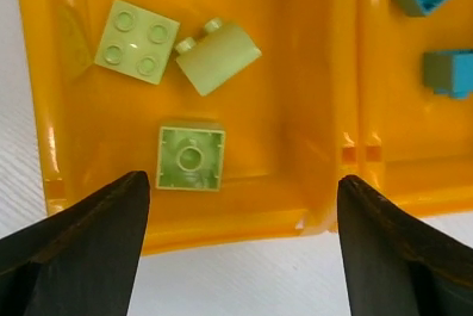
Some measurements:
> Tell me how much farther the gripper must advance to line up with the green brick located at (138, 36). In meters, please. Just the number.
0.088
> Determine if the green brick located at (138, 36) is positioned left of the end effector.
Yes.
